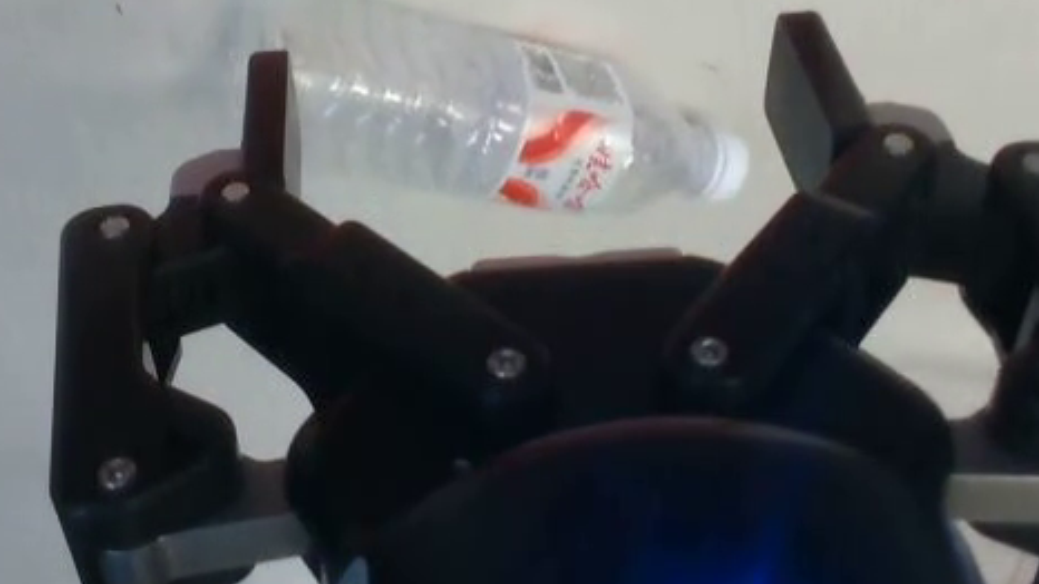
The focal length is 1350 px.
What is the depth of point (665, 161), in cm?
56.6
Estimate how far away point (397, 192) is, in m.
0.625
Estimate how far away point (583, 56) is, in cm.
57.2
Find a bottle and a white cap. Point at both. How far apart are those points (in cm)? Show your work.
Bottle: at (418, 101), depth ≈ 51.5 cm
White cap: at (730, 152), depth ≈ 58.3 cm
Difference across the image ≈ 13.7 cm
Depth difference = 58.3 - 51.5 = 6.8 cm
Straight-line distance = sqrt(difference across the image^2 + depth difference^2) = sqrt(13.7^2 + 6.8^2) = 15.3 cm
